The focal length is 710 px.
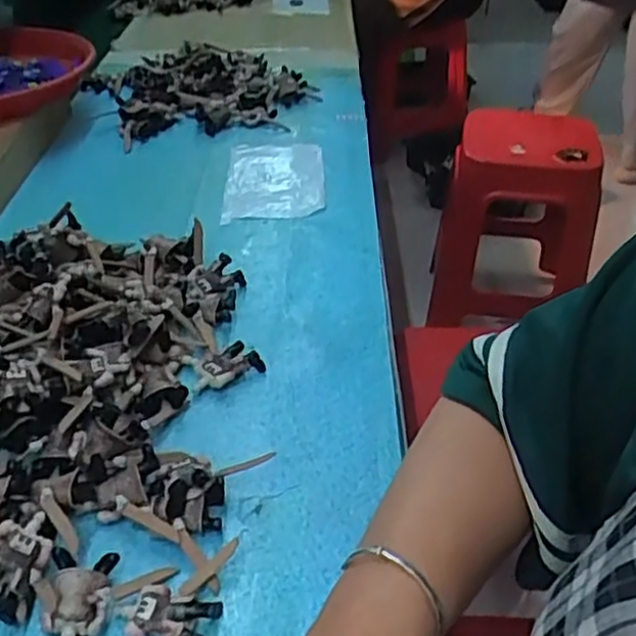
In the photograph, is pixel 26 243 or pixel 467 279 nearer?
pixel 26 243

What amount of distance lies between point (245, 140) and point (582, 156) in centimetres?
91.3

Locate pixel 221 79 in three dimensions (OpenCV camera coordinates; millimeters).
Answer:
(-151, -373, 1113)

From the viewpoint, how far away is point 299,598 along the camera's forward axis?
17.20 inches

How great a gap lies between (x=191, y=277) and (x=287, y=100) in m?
0.507

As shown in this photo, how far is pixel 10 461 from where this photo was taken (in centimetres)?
49.0

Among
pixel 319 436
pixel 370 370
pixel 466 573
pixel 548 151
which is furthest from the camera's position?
pixel 548 151

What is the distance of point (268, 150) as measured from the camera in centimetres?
96.7

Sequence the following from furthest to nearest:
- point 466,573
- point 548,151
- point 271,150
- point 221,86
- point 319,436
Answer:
point 548,151 → point 221,86 → point 271,150 → point 319,436 → point 466,573

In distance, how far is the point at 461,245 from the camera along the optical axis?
1.729 meters

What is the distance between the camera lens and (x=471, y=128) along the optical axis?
1.617 m

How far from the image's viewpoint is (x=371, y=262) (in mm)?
743

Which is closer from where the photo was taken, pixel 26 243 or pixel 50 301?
pixel 50 301

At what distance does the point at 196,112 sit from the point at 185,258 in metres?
0.403

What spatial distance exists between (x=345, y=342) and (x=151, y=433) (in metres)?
0.189

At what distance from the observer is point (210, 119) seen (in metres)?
0.994

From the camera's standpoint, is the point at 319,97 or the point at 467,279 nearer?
the point at 319,97

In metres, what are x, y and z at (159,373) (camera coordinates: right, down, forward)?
(-0.128, 0.045, 0.577)

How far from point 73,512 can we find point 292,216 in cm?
44.0

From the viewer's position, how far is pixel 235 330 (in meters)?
0.649

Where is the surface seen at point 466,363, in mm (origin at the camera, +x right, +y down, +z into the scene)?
(99, 30, 477)

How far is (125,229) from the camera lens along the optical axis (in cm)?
96.5

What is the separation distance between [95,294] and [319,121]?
0.553 m
